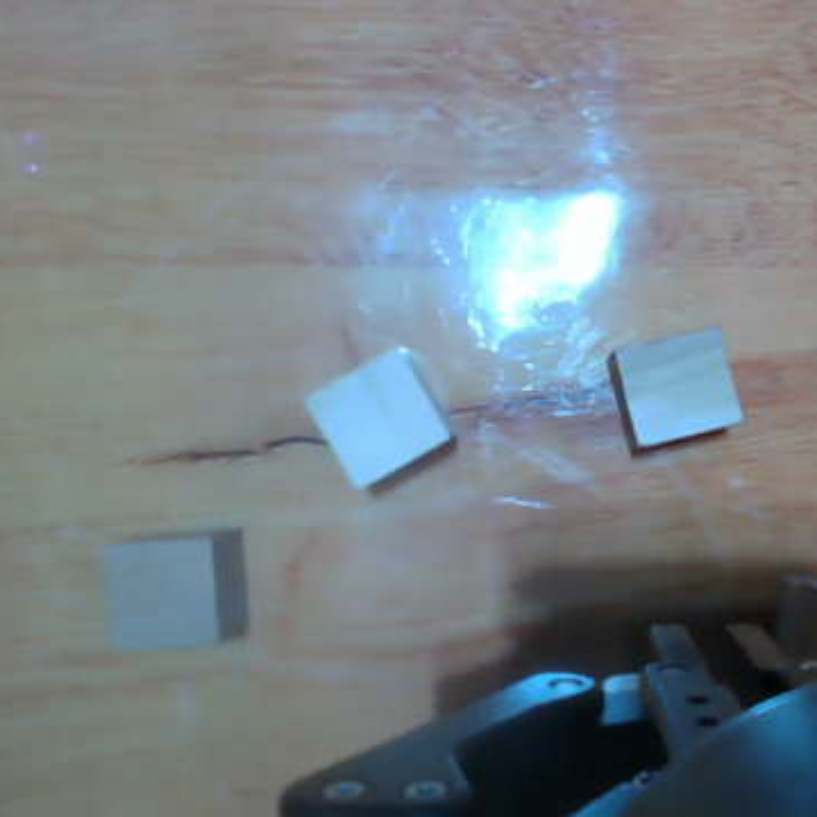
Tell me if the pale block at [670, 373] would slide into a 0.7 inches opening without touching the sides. no
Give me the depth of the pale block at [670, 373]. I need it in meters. 0.282
